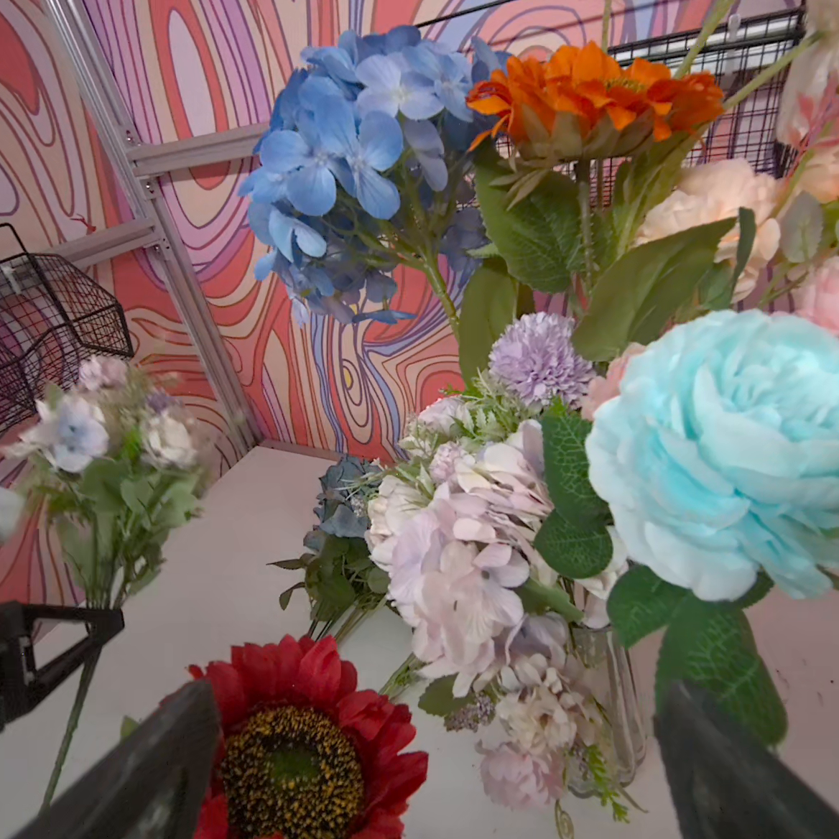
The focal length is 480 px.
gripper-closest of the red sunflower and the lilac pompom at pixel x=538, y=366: The red sunflower.
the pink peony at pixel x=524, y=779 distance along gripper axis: 0.050 m.
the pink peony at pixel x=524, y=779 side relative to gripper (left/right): Right.
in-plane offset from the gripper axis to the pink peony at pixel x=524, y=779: Right: 0.037 m and down: 0.115 m.
